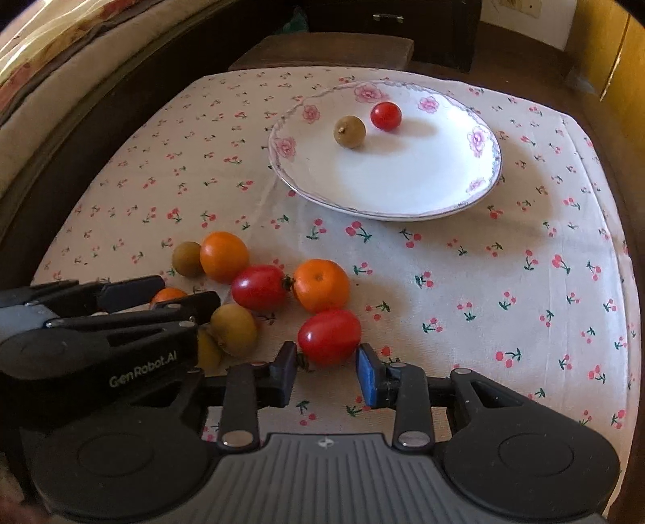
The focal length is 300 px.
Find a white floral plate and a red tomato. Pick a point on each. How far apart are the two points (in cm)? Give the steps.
White floral plate: pixel (426, 170), depth: about 22.5 cm
Red tomato: pixel (330, 335), depth: about 15.4 cm
Difference across the image: about 14.3 cm
Depth difference = 22.5 - 15.4 = 7.1 cm
Distance = sqrt(difference across the image^2 + depth difference^2) = sqrt(14.3^2 + 7.1^2) = 16.0 cm
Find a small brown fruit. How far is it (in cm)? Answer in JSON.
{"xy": [350, 128], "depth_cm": 22.7}
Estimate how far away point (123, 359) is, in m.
0.080
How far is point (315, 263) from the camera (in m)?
0.178
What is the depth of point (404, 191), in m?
0.217
